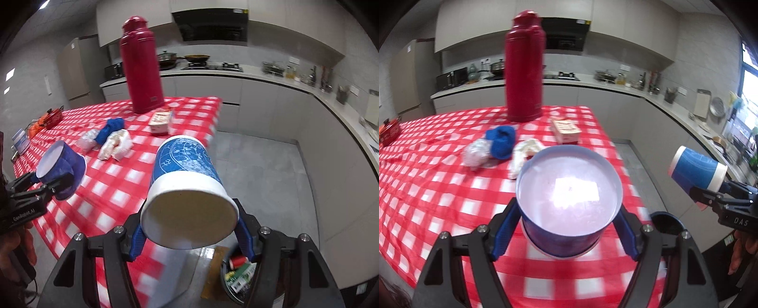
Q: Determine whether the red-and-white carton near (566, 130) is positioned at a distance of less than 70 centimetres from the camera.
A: yes
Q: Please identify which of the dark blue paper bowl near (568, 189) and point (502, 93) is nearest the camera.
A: the dark blue paper bowl near (568, 189)
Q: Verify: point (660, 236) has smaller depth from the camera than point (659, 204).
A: yes
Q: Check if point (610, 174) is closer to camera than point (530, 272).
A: yes
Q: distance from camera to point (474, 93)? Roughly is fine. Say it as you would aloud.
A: one hundred thirty-nine centimetres
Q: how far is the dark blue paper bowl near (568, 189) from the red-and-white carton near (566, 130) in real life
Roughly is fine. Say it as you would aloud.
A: twenty-seven centimetres
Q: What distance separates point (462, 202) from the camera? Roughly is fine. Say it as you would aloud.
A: twenty centimetres
